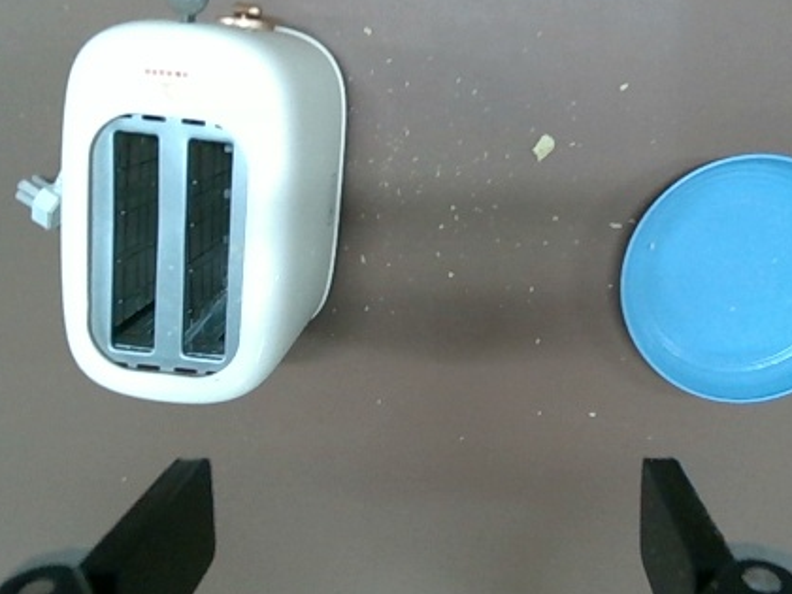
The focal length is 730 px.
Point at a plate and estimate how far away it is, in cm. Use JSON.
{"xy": [753, 261], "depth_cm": 57.3}
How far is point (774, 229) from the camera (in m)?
0.567
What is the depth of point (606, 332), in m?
0.591
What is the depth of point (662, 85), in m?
0.553
